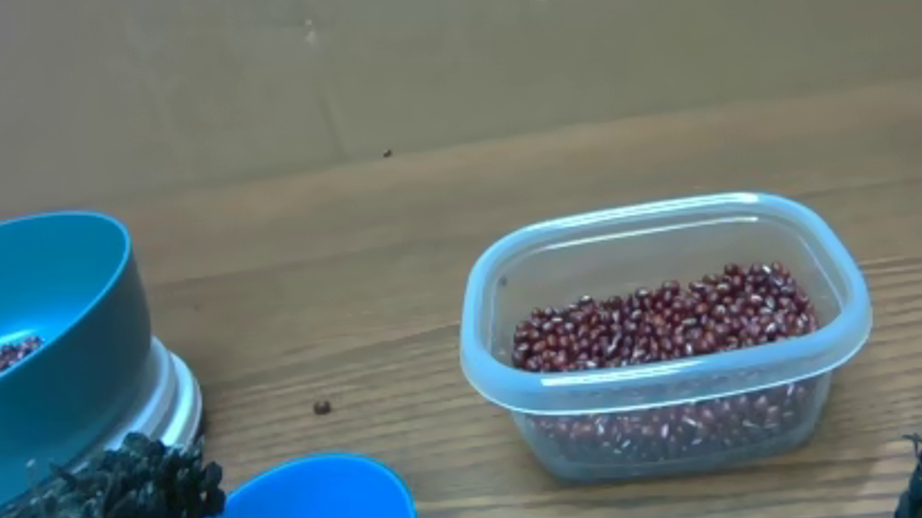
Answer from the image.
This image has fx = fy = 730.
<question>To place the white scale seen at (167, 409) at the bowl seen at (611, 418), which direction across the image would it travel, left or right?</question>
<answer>right</answer>
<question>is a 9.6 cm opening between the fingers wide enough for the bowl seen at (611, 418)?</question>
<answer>no</answer>
